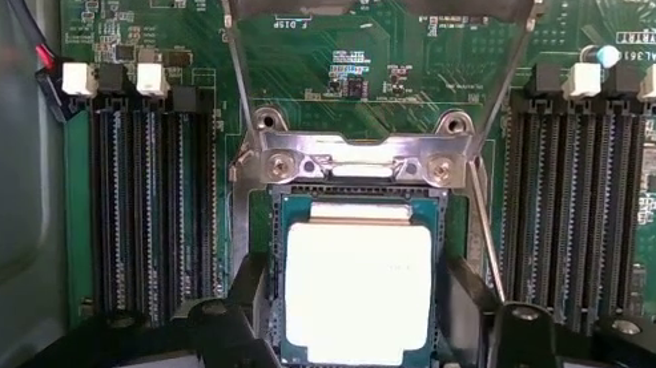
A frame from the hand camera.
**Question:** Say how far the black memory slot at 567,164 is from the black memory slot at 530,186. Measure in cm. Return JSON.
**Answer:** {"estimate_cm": 1.3}

